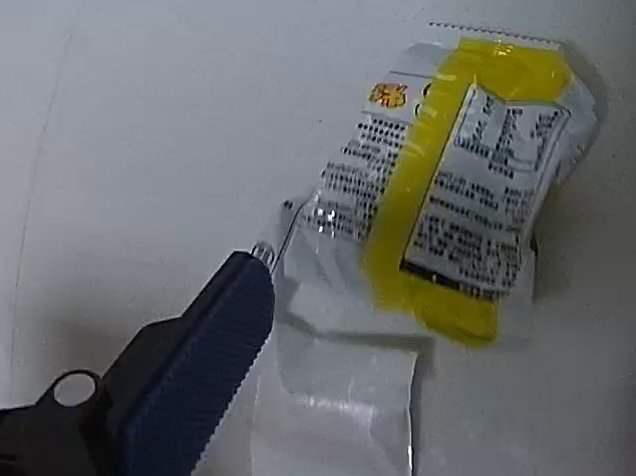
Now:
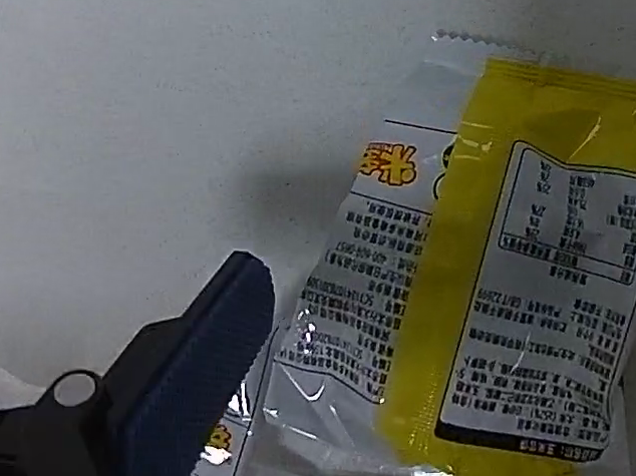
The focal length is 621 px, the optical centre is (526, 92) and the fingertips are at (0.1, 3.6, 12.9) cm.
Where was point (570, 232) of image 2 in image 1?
[503, 141]
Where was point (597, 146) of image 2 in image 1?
[526, 89]
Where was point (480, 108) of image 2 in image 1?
[451, 65]
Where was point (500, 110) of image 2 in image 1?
[464, 66]
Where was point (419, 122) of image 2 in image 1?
[411, 72]
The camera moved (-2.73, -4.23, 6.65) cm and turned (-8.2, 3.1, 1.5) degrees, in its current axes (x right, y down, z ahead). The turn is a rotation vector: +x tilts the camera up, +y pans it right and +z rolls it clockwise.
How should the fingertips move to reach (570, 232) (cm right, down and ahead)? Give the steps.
Same point in image 1: (503, 141)
Lens distortion: small
Without the rotation = (503, 141) rotated by (8.2, -3.1, -1.5) degrees = (469, 53)
Parallax in y = 53 − 232 = -179 px
Pixels from centre = 53 − 92 = -39 px
Depth = (focal length × move down − pixels from centre × move ahead) ÷ parallax = (621 × (-4.23) − (-39) × 6.65) ÷ (-179) = (-2626.83 − (-259.35)) ÷ (-179) = -2367.48 ÷ (-179) = 13.2 cm
Right of the camera = (x − centre x) × depth ÷ focal length = (570 − 526) × 13.2 ÷ 621 = 0.9 cm
Down from the camera = (y − centre y) × depth ÷ focal length = (232 − 92) × 13.2 ÷ 621 = 3.0 cm
From the fingertips = (right, down, depth) − fingertips = (0.9, 3.0, 13.2) − (0.1, 3.6, 12.9) = (0.8, -0.6, 0.3) cm
If I closed now, would that point be between the fingertips? yes
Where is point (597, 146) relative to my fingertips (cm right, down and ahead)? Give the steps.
Same point in image 1: (526, 89)
Lens distortion: small
Without the rotation = (526, 89) rotated by (8.2, -3.1, -1.5) degrees = (491, 0)
Parallax in y = 0 − 146 = -146 px
Pixels from centre = 0 − 92 = -92 px
Depth = (focal length × move down − pixels from centre × move ahead) ÷ parallax = (621 × (-4.23) − (-92) × 6.65) ÷ (-146) = (-2626.83 − (-611.8)) ÷ (-146) = -2015.03 ÷ (-146) = 13.8 cm
Right of the camera = (x − centre x) × depth ÷ focal length = (597 − 526) × 13.8 ÷ 621 = 1.6 cm
Down from the camera = (y − centre y) × depth ÷ focal length = (146 − 92) × 13.8 ÷ 621 = 1.2 cm
From the fingertips = (right, down, depth) − fingertips = (1.6, 1.2, 13.8) − (0.1, 3.6, 12.9) = (1.5, -2.4, 0.9) cm
If I closed now, would that point be between the fingertips? no
